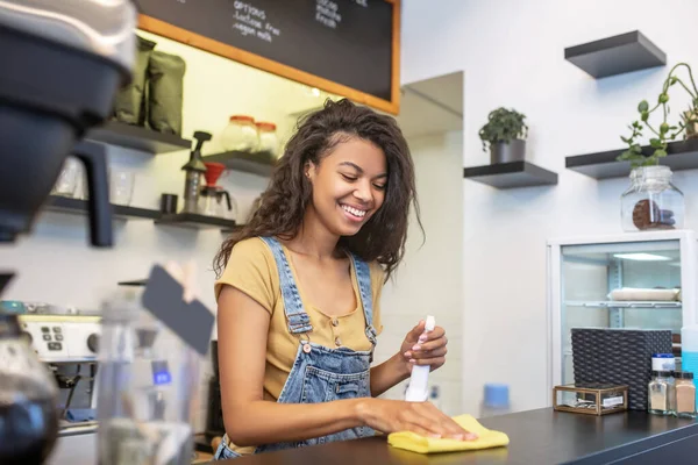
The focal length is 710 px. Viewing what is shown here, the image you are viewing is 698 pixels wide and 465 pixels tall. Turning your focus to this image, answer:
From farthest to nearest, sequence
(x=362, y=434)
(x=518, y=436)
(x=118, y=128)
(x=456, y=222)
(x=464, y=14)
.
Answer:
(x=456, y=222) → (x=464, y=14) → (x=118, y=128) → (x=362, y=434) → (x=518, y=436)

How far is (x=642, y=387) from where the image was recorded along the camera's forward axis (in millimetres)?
1754

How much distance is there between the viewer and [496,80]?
3.32m

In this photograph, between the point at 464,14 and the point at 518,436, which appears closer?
the point at 518,436

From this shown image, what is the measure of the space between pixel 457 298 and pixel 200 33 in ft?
7.85

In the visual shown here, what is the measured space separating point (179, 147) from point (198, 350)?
97.3 inches

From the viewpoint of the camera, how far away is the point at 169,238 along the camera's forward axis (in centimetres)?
321

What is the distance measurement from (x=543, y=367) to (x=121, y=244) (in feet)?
6.19

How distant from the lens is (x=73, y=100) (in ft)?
1.82

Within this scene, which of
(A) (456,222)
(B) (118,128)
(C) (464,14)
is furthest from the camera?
(A) (456,222)

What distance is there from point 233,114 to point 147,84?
62 cm

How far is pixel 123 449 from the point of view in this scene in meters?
0.60

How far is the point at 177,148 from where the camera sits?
3006mm

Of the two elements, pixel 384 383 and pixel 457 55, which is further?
pixel 457 55

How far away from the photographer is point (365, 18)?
301 centimetres

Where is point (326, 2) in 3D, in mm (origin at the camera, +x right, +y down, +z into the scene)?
(-91, -924, 2838)

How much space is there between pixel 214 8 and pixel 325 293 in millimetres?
1263

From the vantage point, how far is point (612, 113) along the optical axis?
2928mm

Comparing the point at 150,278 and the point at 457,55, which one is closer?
the point at 150,278

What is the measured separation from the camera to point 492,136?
304cm

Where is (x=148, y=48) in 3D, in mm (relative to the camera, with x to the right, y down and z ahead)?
(-826, -759, 2902)

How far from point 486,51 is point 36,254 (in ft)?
7.18

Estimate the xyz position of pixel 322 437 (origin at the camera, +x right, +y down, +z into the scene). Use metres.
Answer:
(-0.05, 0.42, 1.45)
